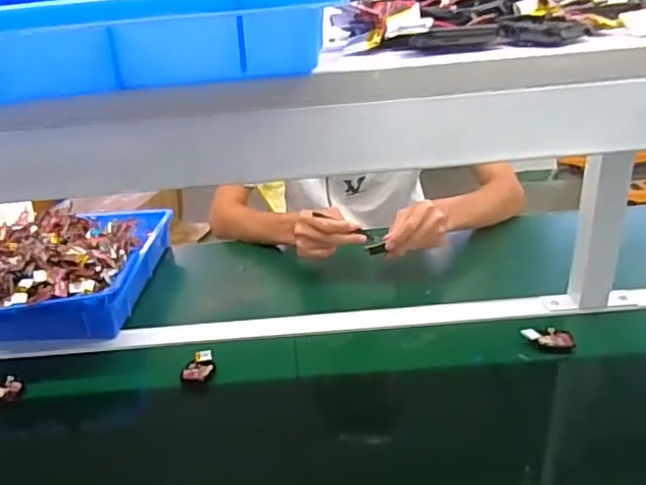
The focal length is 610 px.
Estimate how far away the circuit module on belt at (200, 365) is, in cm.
79.7
